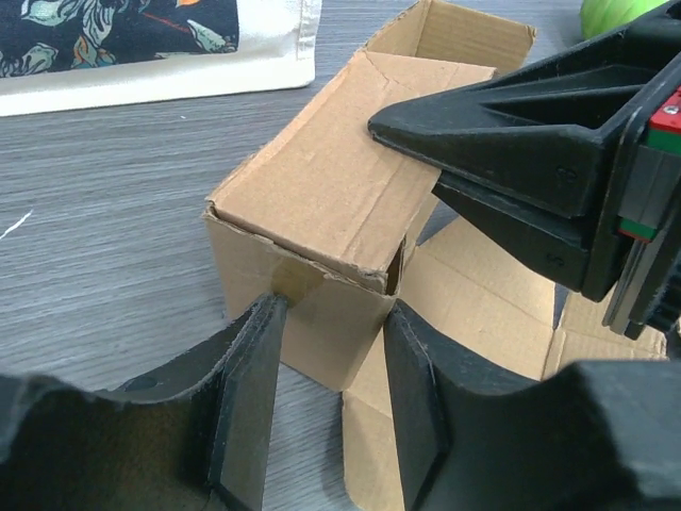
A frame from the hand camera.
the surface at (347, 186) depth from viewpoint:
12.9 centimeters
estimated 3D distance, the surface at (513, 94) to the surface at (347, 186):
5.8 centimeters
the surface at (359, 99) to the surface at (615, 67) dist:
8.2 centimeters
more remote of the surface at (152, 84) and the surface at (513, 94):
The surface at (152, 84)
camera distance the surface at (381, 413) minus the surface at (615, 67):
8.6 centimeters
